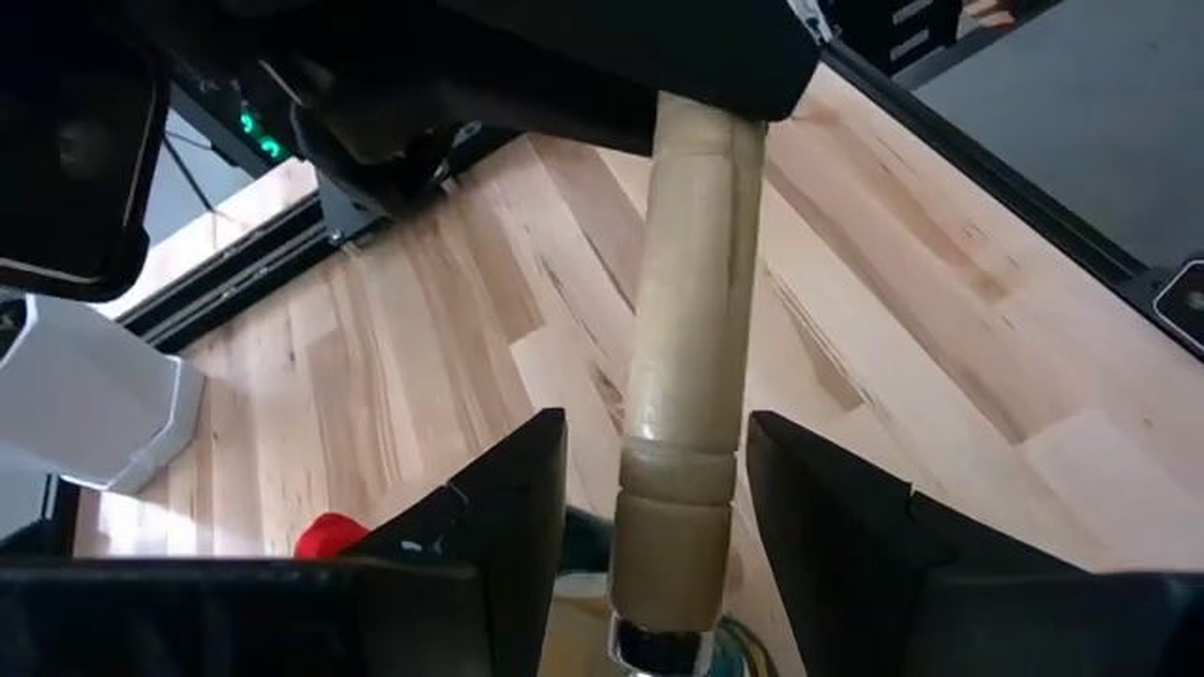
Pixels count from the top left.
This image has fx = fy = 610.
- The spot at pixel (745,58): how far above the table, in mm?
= 286
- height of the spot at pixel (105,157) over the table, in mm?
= 299
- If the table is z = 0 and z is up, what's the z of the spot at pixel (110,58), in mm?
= 307
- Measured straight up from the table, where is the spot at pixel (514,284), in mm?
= 0
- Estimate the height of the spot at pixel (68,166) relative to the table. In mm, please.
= 302
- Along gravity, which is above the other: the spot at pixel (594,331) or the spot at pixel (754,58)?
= spot at pixel (754,58)
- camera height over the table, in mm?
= 341
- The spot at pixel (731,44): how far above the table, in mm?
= 288
